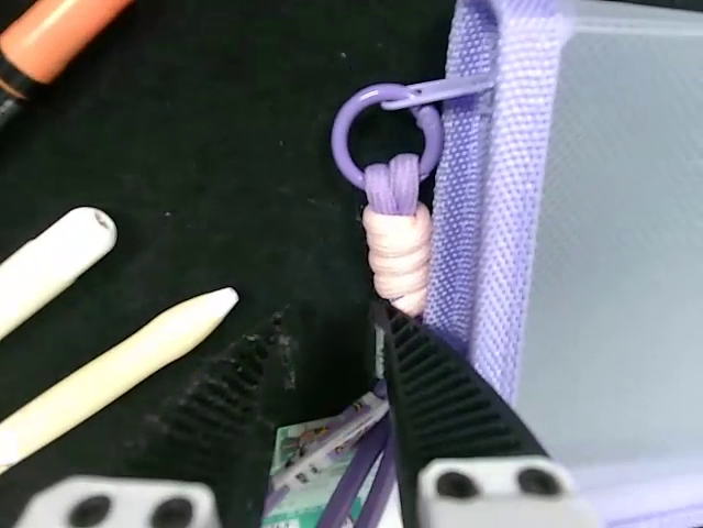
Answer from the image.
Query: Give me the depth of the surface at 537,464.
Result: Approximately 7.8 centimeters.
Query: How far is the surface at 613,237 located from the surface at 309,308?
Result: Approximately 8.2 centimeters.
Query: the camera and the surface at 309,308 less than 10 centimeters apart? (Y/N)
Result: N.
